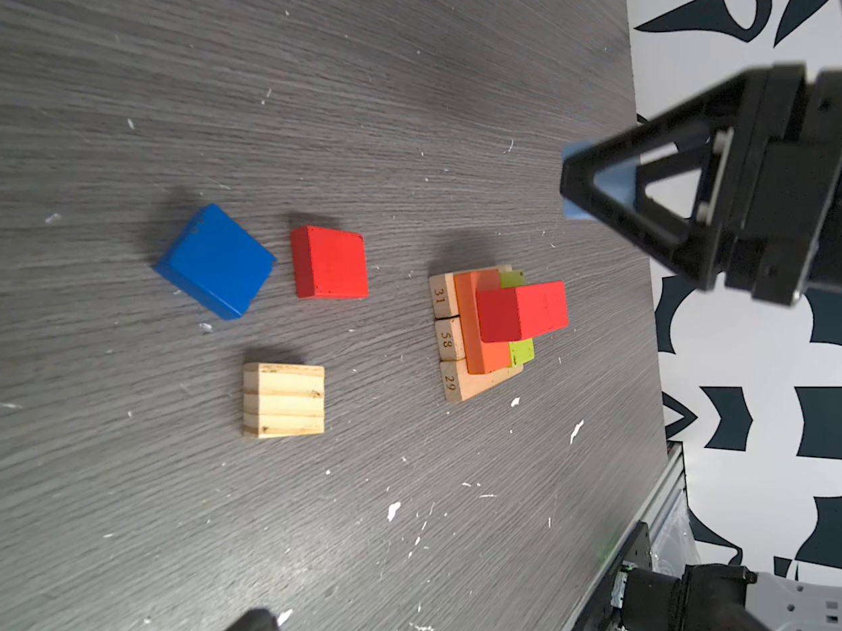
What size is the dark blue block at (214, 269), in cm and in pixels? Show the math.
Physical size ~ 3.1 cm
Endpoints: (193, 298), (245, 230)
Size in the image = sqrt((245 - 193)**2 + (298 - 230)**2) = 86 px
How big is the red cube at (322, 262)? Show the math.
Physical size ~ 3.2 cm
Endpoints: (293, 262), (365, 262)
Size in the image = 365 - 293 = 72 px
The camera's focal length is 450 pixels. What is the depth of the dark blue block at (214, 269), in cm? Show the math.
Distance = focal length * physical size / size in the image = 450 * 3.1 / 86 = 16.2 cm
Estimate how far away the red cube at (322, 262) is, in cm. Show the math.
Distance = focal length * physical size / size in the image = 450 * 3.2 / 72 = 20.0 cm
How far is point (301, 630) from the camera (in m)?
0.210
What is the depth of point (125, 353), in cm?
15.8
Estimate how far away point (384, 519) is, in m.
0.250
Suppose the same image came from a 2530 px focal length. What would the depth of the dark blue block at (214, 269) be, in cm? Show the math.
Distance = focal length * physical size / size in the image = 2530 * 3.1 / 86 = 91.2 cm
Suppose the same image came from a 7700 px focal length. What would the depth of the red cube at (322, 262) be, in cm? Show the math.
Distance = focal length * physical size / size in the image = 7700 * 3.2 / 72 = 342.2 cm
